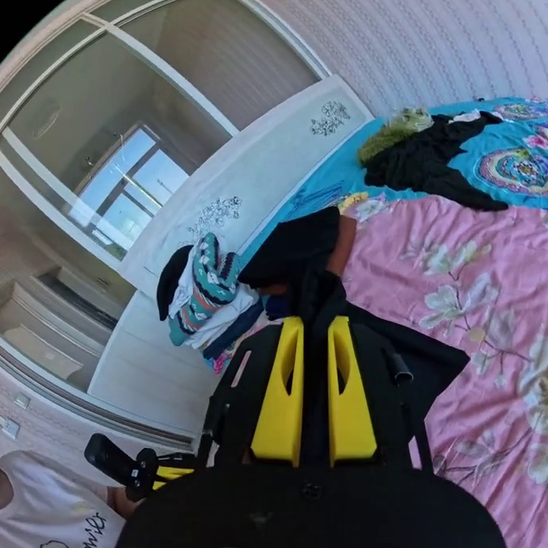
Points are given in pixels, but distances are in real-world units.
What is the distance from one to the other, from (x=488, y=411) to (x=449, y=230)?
541mm

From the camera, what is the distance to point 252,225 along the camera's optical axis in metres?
1.57

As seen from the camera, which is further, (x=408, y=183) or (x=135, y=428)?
(x=135, y=428)

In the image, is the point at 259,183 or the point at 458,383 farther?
the point at 259,183

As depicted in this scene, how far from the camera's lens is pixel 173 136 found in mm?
1401

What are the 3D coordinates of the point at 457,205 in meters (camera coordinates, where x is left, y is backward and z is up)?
(-0.622, -0.591, 0.275)

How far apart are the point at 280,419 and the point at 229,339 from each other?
1041 millimetres

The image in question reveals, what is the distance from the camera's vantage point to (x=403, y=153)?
96.8 cm

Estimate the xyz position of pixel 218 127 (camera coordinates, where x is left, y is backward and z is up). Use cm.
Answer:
(44.9, -151.3, 111.5)

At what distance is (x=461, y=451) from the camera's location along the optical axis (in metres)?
0.23

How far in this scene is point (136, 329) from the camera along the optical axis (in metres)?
1.54

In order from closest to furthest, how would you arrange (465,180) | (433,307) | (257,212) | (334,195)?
1. (433,307)
2. (465,180)
3. (334,195)
4. (257,212)

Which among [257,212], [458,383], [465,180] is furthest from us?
[257,212]

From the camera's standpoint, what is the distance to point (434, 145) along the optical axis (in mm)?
865

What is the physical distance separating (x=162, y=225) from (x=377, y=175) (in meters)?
1.31

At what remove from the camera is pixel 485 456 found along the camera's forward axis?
0.19 metres

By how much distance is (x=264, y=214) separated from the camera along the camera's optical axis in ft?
5.24

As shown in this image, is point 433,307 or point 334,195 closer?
point 433,307

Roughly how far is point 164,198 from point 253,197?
62.7cm

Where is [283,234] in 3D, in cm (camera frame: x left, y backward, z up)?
(-3.9, -94.2, 16.7)

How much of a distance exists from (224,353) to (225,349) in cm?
2.1

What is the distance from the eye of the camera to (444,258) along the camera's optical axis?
519mm

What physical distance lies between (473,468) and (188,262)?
1090 mm
